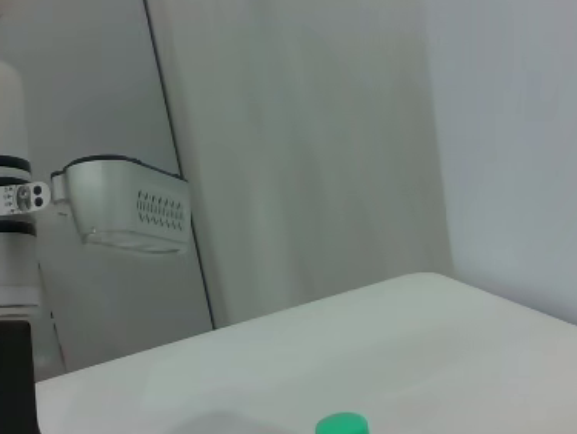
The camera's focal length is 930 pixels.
Would you say the point at (288, 103) is behind the point at (253, 365), depth-wise, from the camera's view?
Answer: yes
Which one is deeper in the image, the point at (477, 391) or the point at (225, 196)?
Answer: the point at (225, 196)
Can you estimate how far the point at (345, 325) is from the point at (288, 103)? Round it.
Answer: 0.72m
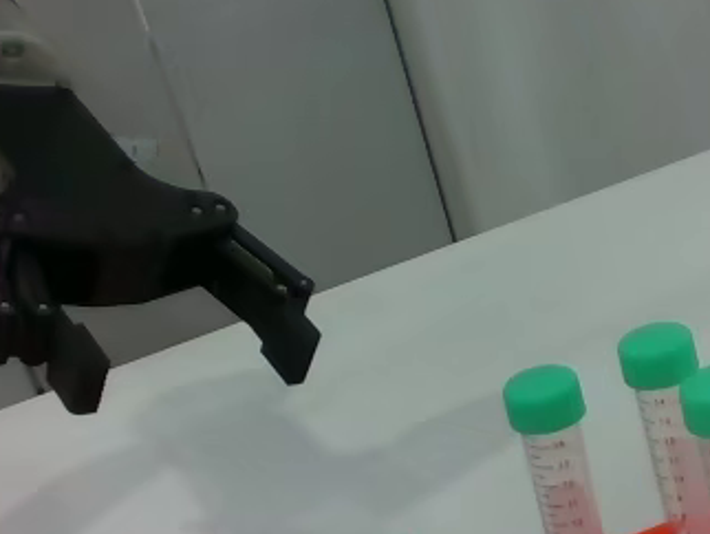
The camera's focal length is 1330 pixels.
Would you say the point at (470, 107) is behind the point at (312, 435), depth-wise, from the camera's view?
Answer: yes
Which one is deeper in the image, the point at (362, 98) or the point at (18, 276)?
Answer: the point at (362, 98)
Can you estimate how far the point at (470, 107) is from the point at (212, 171)? Round it.
Answer: 0.39m
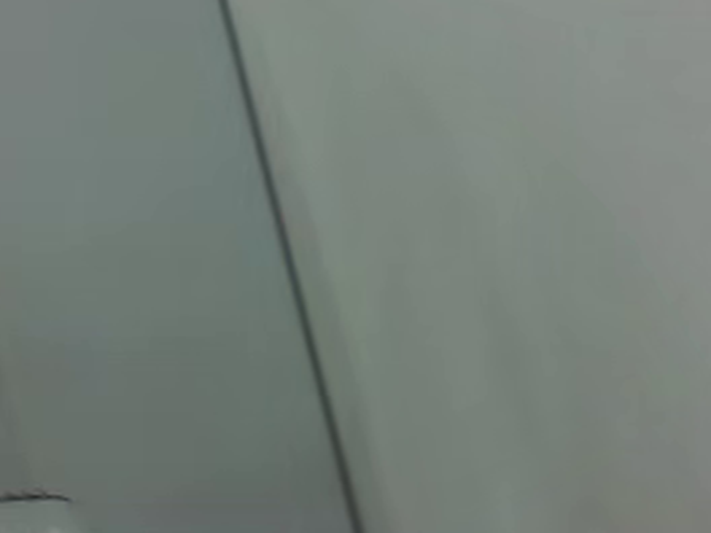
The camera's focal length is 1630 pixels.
Would you say the point at (335, 493) is behind the point at (553, 68), depth-wise, from the camera's view?
Answer: yes
Which one is deeper in the image, the point at (623, 203) or the point at (171, 60)?
Answer: the point at (171, 60)
Can you estimate how far the point at (335, 493) is from the point at (658, 510)? Round it.
Answer: 0.62m
